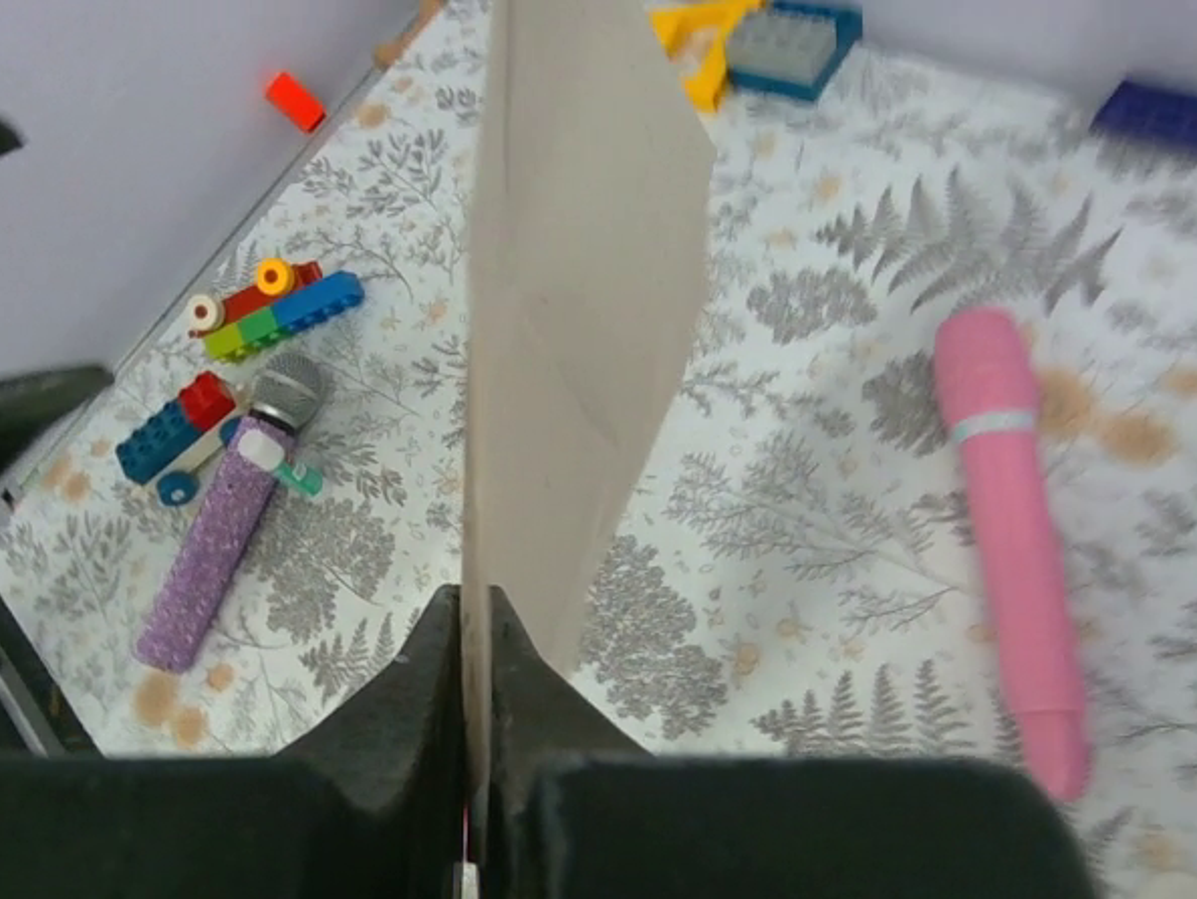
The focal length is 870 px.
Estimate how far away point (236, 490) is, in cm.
60.2
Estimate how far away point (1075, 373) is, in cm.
44.5
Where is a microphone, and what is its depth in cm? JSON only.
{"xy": [287, 392], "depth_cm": 61.2}
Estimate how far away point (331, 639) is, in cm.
56.6
